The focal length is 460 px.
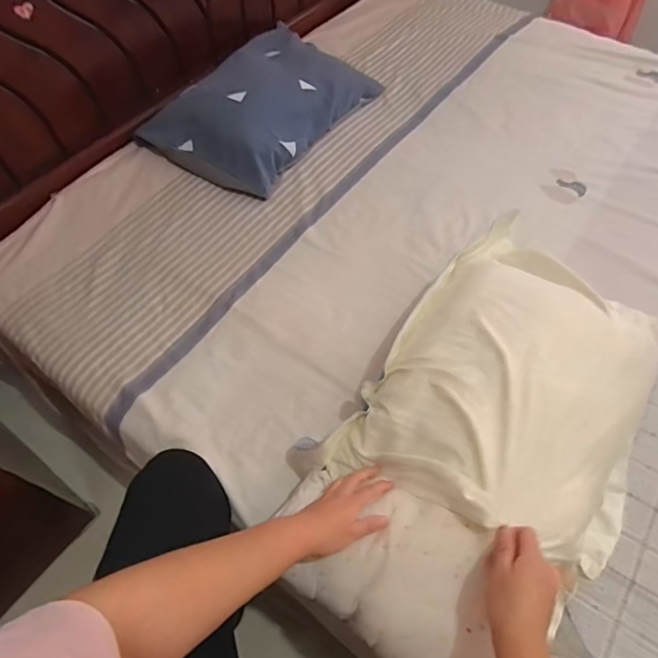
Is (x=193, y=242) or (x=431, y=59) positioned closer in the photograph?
(x=193, y=242)

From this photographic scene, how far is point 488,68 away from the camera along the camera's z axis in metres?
1.323

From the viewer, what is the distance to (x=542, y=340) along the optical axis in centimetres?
66.7

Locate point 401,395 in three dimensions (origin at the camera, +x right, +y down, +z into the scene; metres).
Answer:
(0.104, 0.096, 0.667)

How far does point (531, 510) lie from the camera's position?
559 millimetres

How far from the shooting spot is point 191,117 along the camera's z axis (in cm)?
107.8

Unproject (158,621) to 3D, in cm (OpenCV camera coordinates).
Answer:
(-14.2, 24.4, 38.7)

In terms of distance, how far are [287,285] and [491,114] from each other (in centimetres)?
76.2

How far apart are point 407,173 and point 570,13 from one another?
1285 millimetres

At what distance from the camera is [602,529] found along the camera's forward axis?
2.077 ft

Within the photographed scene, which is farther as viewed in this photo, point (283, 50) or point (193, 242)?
point (283, 50)

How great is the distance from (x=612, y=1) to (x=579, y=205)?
1.149 meters

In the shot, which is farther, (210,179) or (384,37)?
(384,37)

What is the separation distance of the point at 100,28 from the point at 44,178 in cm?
33.7

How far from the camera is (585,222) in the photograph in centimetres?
102.3

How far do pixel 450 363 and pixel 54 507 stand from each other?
0.915 meters

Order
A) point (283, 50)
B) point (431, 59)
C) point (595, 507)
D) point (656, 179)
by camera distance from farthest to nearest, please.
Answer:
1. point (431, 59)
2. point (283, 50)
3. point (656, 179)
4. point (595, 507)

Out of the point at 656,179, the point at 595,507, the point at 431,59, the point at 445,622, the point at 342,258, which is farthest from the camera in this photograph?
the point at 431,59

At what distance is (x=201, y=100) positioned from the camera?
1.080 m

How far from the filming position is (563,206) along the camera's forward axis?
1053 millimetres

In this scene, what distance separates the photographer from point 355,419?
698 millimetres

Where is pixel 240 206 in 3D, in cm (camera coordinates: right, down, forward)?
(-20.3, -28.0, 106.4)

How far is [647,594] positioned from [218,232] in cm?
98.3
